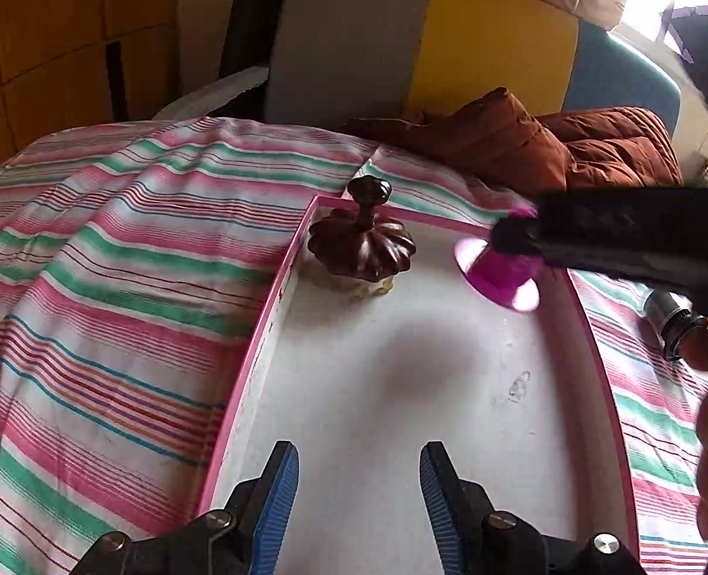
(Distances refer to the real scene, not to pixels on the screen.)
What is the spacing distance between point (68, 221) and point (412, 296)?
329 mm

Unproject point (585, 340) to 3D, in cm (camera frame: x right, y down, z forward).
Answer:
(14.4, 2.7, 19.1)

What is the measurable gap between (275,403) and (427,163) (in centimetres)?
32.6

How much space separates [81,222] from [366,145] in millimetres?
317

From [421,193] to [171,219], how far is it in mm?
225

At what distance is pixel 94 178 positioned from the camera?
325 mm

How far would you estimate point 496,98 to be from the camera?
33.8cm

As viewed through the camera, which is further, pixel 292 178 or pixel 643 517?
pixel 292 178

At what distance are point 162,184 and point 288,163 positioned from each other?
0.13 m

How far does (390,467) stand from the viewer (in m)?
0.15

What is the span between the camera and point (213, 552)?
0.189ft

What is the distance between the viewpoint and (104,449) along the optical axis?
0.14 metres

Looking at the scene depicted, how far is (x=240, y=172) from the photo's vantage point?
34.1 cm

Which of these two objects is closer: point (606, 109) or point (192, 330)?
point (192, 330)

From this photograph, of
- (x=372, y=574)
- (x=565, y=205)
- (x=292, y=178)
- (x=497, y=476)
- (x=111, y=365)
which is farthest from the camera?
(x=292, y=178)

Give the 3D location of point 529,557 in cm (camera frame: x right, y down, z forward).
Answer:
(3.7, 5.3, 5.3)

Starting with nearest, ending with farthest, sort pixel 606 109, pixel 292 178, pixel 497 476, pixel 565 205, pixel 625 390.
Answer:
pixel 565 205 → pixel 497 476 → pixel 625 390 → pixel 292 178 → pixel 606 109

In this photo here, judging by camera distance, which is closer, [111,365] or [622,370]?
[111,365]

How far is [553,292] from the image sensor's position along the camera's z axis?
0.790ft

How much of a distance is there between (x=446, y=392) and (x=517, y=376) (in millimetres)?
50

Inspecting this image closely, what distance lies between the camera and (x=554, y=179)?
0.36 meters

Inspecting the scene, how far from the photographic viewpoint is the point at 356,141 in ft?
1.35

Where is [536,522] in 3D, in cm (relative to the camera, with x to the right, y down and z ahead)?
(8.9, 10.9, 13.1)
